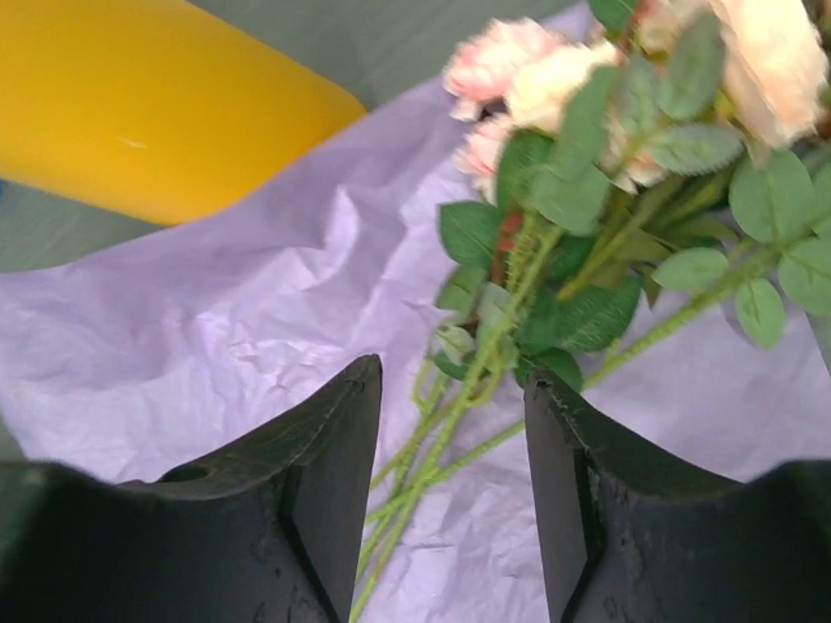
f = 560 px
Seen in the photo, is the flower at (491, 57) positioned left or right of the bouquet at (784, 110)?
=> Left.
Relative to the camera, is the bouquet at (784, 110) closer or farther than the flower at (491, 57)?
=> Closer.
